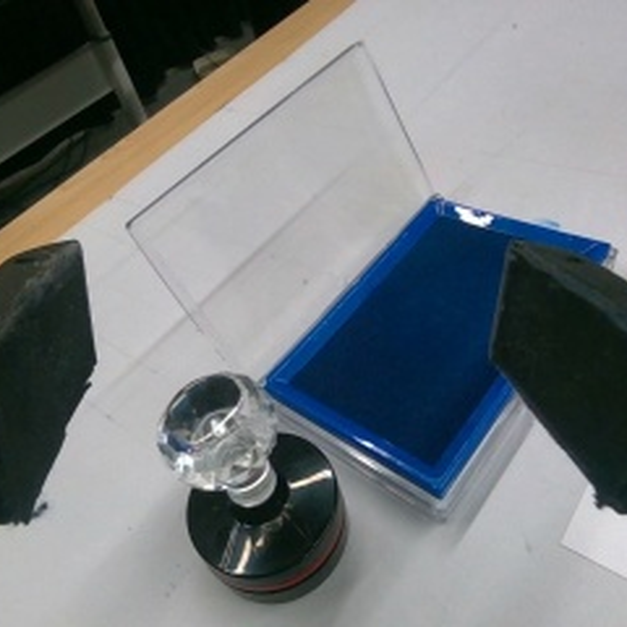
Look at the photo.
[request] width of the faceted crystal knob? Use millimetres.
[reply] 32 mm.
[request] Find the depth of the faceted crystal knob. Use millimetres.
[reply] 151 mm.
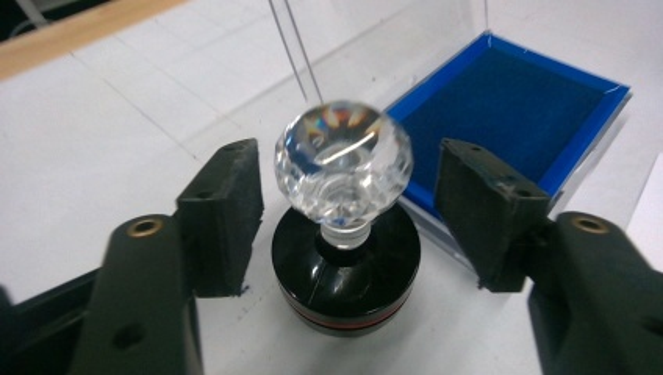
[request] Find the depth of the faceted crystal knob. Use millimetres.
[reply] 80 mm.
